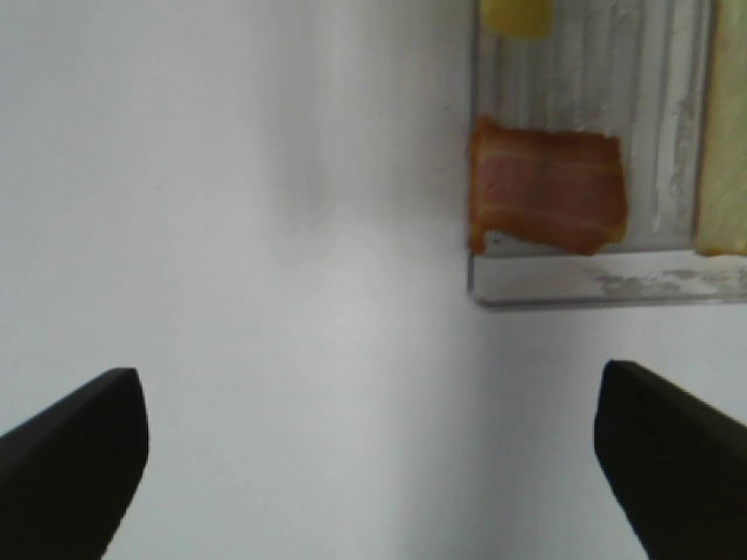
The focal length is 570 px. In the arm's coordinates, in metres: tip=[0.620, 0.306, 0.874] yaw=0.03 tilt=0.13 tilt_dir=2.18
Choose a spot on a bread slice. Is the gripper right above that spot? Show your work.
Bread slice: pixel (721, 221)
Where the gripper would land: (389, 248)
Error right in the image ≈ 0.130 m
Error up in the image ≈ 0.019 m
Image right, in the arm's axes = (cos(yaw), sin(yaw)) = (cos(0.03), sin(0.03)) = (1.000, 0.030)
Image up, in the arm's axes = (-sin(yaw), cos(yaw)) = (-0.030, 1.000)
Move = error right · image right + error up · image up = 0.130 · (1.000, 0.030) + 0.019 · (-0.030, 1.000) = (0.129, 0.023) m
New position = tip + move = (0.620, 0.306) + (0.129, 0.023) = (0.749, 0.329) m
Distance to move = √(0.129² + 0.023²) = 0.131 m
Lined up (within 0.02 m)? 0.131 ≥ 0.02, so no
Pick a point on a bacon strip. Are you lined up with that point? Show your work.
Bacon strip: pixel (545, 187)
Where the gripper would land: (389, 248)
Error right in the image ≈ 0.064 m
Error up in the image ≈ 0.029 m
Image right, in the arm's axes = (cos(yaw), sin(yaw)) = (cos(0.03), sin(0.03)) = (1.000, 0.030)
Image up, in the arm's axes = (-sin(yaw), cos(yaw)) = (-0.030, 1.000)
Move = error right · image right + error up · image up = 0.064 · (1.000, 0.030) + 0.029 · (-0.030, 1.000) = (0.063, 0.031) m
New position = tip + move = (0.620, 0.306) + (0.063, 0.031) = (0.683, 0.337) m
Distance to move = √(0.063² + 0.031²) = 0.070 m
Lined up (within 0.02 m)? 0.070 ≥ 0.02, so no
